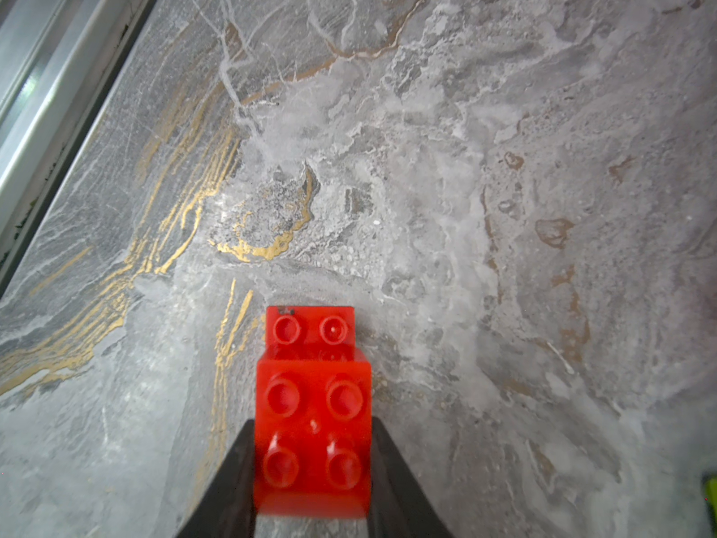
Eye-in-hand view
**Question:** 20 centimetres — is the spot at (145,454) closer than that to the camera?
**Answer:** Yes

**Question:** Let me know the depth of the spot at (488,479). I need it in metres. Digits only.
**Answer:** 0.125

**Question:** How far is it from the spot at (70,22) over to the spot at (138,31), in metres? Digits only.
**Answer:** 0.034

